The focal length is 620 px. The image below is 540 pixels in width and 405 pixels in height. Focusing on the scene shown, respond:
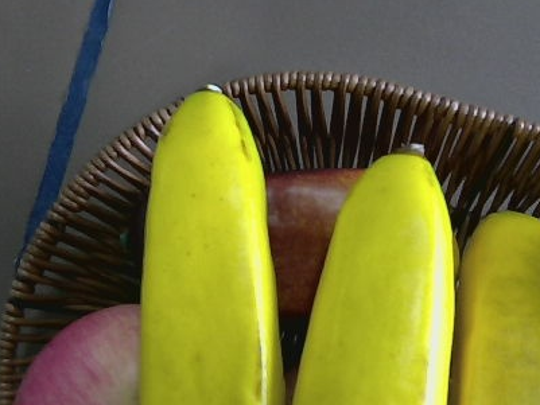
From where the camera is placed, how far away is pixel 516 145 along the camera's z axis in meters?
0.23

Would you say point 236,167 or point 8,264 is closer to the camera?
point 236,167

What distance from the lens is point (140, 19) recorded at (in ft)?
0.95

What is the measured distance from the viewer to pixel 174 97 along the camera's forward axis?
284mm

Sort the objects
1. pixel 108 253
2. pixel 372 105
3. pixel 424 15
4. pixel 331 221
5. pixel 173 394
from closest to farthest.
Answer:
1. pixel 173 394
2. pixel 331 221
3. pixel 372 105
4. pixel 108 253
5. pixel 424 15

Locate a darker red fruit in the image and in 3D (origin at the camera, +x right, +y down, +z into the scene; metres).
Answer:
(300, 237), at (0.011, 0.012, 0.212)

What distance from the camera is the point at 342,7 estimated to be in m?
0.28

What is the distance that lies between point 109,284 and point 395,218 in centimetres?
13.4

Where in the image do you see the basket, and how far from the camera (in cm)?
(400, 101), 22.9 cm

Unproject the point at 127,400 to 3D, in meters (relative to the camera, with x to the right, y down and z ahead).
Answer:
(-0.043, 0.060, 0.190)

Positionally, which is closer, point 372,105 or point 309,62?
point 372,105

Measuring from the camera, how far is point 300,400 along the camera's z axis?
166mm

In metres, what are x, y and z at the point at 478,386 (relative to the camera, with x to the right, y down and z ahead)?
(0.059, 0.052, 0.172)

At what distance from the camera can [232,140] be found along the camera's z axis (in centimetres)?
19.1

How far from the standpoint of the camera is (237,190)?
0.18 m

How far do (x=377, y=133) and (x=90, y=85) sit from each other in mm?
135

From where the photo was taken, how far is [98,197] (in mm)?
243

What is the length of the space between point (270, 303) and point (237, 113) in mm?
63

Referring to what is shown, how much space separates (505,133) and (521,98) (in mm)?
54
